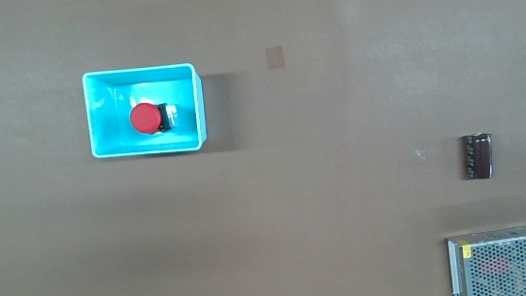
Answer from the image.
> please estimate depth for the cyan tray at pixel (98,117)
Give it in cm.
49.4 cm.
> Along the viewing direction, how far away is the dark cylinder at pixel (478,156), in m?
0.514 m.
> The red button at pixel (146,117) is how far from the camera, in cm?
46.7 cm.
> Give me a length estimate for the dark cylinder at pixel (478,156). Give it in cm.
6.2 cm.
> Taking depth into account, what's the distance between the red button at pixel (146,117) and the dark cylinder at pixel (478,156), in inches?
17.6 in.
